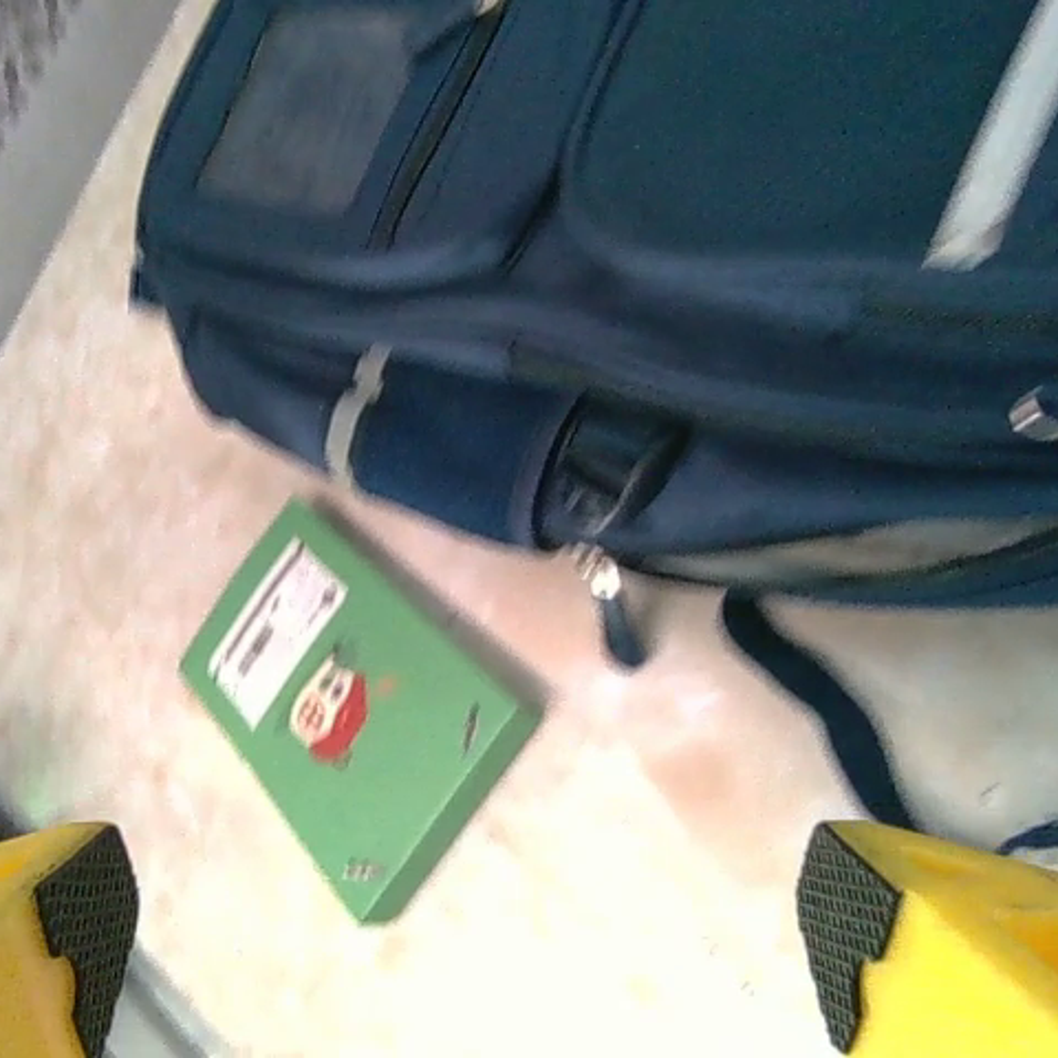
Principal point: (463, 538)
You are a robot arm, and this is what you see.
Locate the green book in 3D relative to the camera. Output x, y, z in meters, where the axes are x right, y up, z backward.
(-0.034, -0.065, -0.306)
